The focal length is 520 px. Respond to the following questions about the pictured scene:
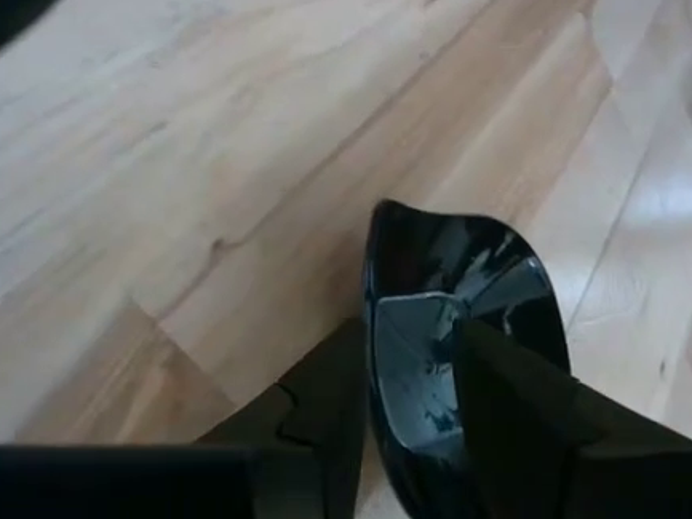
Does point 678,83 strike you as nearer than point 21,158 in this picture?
No

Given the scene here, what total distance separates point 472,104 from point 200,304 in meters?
0.131

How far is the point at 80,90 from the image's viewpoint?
0.374 feet

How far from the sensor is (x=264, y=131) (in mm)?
140

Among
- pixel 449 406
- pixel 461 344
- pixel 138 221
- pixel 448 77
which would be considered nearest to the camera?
pixel 461 344

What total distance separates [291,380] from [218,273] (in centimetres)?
5.8

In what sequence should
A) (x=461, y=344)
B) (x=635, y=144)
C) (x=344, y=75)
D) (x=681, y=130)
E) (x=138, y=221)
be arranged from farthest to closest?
1. (x=681, y=130)
2. (x=635, y=144)
3. (x=344, y=75)
4. (x=138, y=221)
5. (x=461, y=344)

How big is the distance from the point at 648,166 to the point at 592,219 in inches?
3.18

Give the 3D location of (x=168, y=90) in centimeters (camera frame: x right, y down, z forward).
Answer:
(-4.3, -4.1, 12.6)

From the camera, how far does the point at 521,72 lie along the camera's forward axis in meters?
0.220

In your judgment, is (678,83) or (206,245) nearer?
(206,245)

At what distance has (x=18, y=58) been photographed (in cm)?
10.8

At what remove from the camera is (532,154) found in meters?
0.217

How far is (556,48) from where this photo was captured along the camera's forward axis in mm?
243

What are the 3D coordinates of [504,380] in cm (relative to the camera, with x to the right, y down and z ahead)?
(2.4, 1.8, 7.6)

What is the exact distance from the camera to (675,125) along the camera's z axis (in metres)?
0.320

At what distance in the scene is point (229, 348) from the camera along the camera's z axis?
0.126 metres

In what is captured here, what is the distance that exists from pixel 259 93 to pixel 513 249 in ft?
0.292

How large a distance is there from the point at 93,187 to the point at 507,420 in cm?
9.5

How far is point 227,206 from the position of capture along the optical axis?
0.131 meters

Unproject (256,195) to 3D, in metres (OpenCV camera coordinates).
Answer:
(-0.023, -0.017, 0.136)

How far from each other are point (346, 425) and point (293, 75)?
108mm
